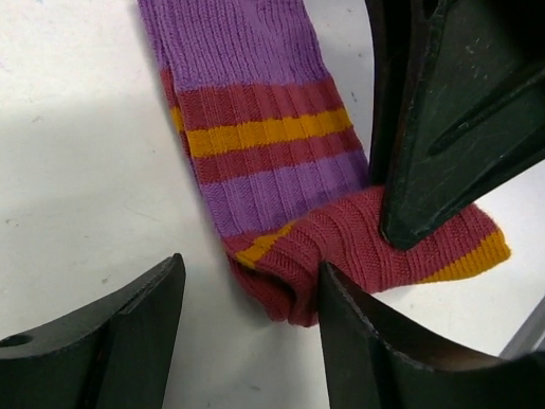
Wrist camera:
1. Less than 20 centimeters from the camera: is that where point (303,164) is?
Yes.
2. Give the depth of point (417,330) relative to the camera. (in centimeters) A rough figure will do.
9
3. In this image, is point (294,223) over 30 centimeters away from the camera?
No.
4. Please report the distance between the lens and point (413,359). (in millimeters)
63
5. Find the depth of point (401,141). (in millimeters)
135
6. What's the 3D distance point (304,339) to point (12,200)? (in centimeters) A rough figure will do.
12
